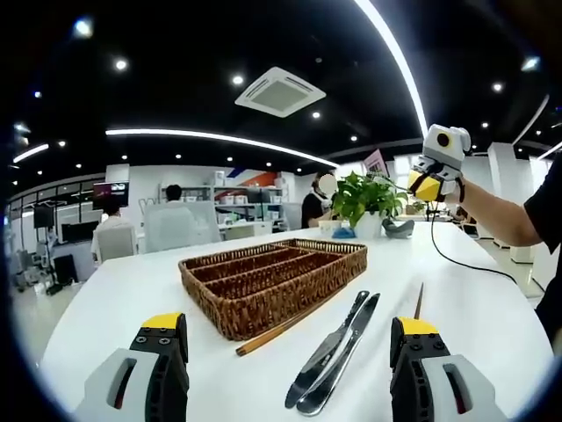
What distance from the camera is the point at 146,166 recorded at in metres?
3.19

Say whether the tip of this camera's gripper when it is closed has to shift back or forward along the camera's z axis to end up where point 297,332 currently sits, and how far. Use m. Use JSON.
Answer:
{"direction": "forward", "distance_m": 0.066}

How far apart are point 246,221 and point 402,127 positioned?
12.287 feet

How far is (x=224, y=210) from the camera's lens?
12.308ft

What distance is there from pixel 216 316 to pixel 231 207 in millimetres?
3825

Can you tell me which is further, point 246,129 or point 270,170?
point 270,170

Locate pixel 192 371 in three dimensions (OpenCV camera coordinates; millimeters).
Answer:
(-91, 132, 115)

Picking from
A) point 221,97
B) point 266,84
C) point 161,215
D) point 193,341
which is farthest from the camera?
point 221,97

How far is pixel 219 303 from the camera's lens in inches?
6.77

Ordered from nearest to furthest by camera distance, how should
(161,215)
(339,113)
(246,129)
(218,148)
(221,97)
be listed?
1. (161,215)
2. (221,97)
3. (339,113)
4. (246,129)
5. (218,148)

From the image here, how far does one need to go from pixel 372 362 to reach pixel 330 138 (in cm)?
428.1

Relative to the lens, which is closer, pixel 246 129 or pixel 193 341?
pixel 193 341

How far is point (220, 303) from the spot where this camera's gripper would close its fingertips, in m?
0.09

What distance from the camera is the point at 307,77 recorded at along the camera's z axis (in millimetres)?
1803

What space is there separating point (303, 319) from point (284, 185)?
17.021 feet

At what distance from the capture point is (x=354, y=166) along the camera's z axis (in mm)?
4859

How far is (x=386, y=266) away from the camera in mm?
387

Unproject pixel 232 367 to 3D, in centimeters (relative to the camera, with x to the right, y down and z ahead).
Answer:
(-5.3, 12.7, 12.7)

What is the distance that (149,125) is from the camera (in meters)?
2.14

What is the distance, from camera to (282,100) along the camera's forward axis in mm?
2026

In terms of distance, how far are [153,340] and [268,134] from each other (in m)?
3.94

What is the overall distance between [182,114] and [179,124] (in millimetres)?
315

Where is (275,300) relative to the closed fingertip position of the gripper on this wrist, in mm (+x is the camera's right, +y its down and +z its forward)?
(-16, 34, 81)

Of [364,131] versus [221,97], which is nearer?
[221,97]

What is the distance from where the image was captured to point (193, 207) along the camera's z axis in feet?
3.25

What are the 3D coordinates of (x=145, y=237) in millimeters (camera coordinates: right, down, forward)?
(-784, 52, 773)

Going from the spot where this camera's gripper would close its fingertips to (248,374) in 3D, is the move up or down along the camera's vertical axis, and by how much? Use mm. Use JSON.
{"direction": "down", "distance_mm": 75}
